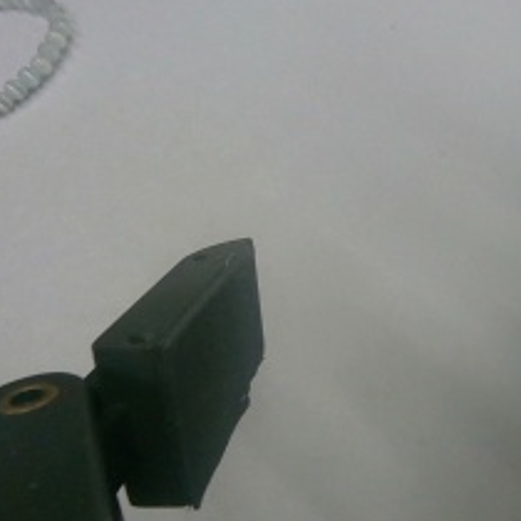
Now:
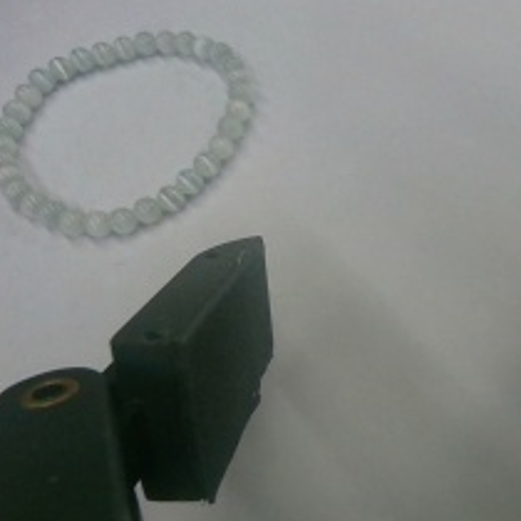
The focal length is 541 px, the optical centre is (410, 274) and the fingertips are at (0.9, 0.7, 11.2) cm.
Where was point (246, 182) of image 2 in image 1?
[65, 90]
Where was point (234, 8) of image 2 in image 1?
out of view
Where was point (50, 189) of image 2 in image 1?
out of view
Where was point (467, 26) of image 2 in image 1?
out of view
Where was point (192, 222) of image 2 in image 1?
[20, 119]
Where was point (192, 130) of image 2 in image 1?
[20, 57]
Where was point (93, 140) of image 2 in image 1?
out of view
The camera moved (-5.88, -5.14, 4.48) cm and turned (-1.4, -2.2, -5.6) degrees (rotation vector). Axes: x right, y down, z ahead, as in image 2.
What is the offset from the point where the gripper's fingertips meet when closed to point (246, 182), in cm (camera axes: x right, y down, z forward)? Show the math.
Same point in image 1: (65, 90)
Lens distortion: small
With the camera's turn undone = (65, 90) rotated by (1.4, 2.2, 5.6) degrees = (110, 48)
Shift in x = 110 - 246 = -136 px
Pixels from centre = 110 - 410 = -300 px
Depth = (focal length * move right - pixels from centre * move ahead) / shift = (541 * (-5.88) - (-300) * 4.48) / (-136) = (-3181.08 - (-1344)) / (-136) = -1837.08 / (-136) = 13.5 cm
Right of the camera = (x - centre x) * depth / focal length = (246 - 410) * 13.5 / 541 = -4.1 cm
Down from the camera = (y - centre y) * depth / focal length = (182 - 274) * 13.5 / 541 = -2.3 cm
From the fingertips = (right, down, depth) - fingertips = (-4.1, -2.3, 13.5) - (0.9, 0.7, 11.2) = (-5.0, -3.0, 2.3) cm
Between the fingers? no
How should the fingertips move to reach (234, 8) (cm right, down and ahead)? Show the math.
Same point in image 1: out of view, so can't triangulate
Depth: about 15.4 cm
Right of the camera = (x - centre x) * depth / focal length = (234 - 410) * 15.4 / 541 = -5.0 cm
Down from the camera = (y - centre y) * depth / focal length = (8 - 274) * 15.4 / 541 = -7.6 cm
From the fingertips = (right, down, depth) - fingertips = (-5.0, -7.6, 15.4) - (0.9, 0.7, 11.2) = (-5.9, -8.3, 4.2) cm
Between the fingers? no
